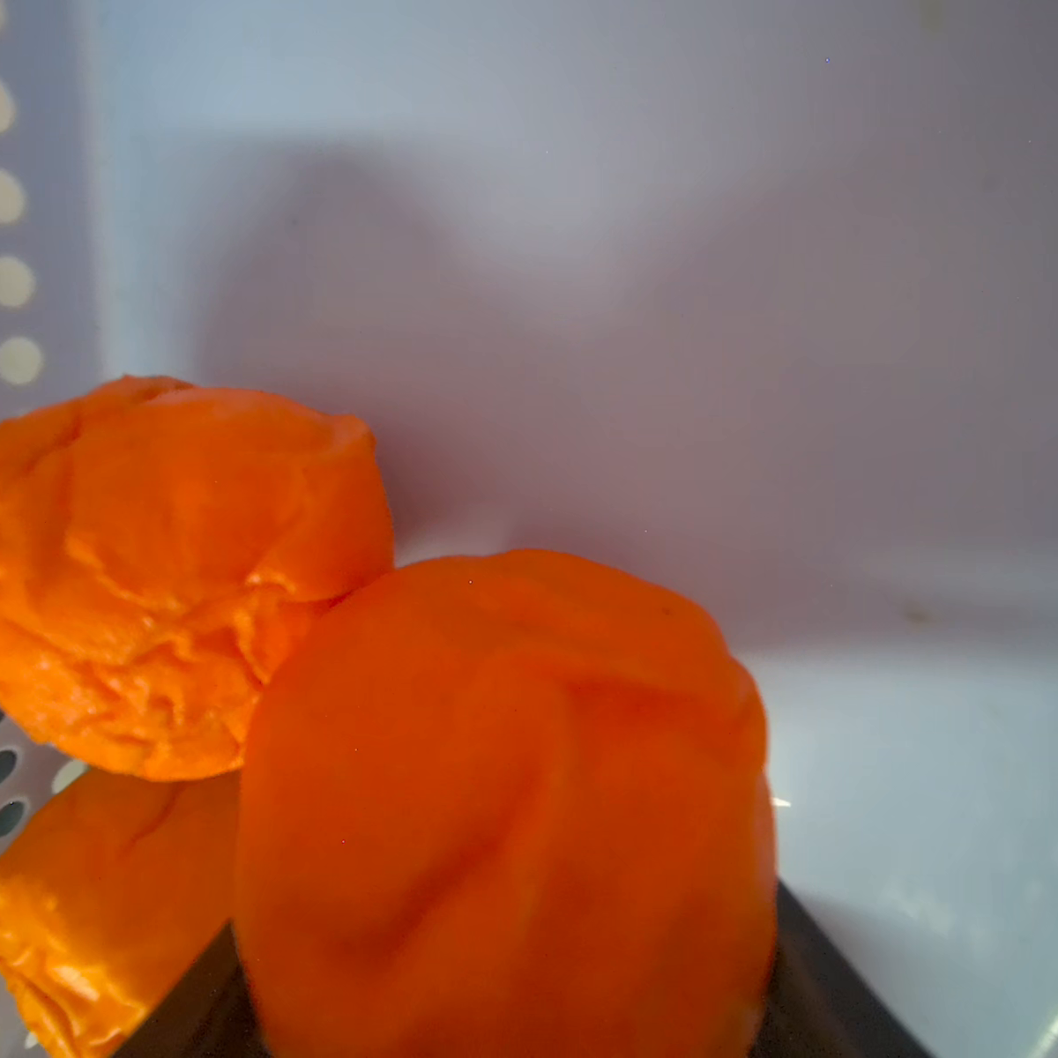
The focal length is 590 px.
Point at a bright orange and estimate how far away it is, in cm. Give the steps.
Position in the image: (167, 519)
Opposite edges: (133, 773), (193, 387)
Apparent size = √((193 - 133)² + (773 - 387)²) = 391 px
Real size ≈ 5.7 cm
Depth = focal length × real size / apparent size = 590 × 5.7 / 391 = 8.6 cm
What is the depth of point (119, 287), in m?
0.129
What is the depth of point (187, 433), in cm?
8.6
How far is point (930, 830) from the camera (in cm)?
11.5
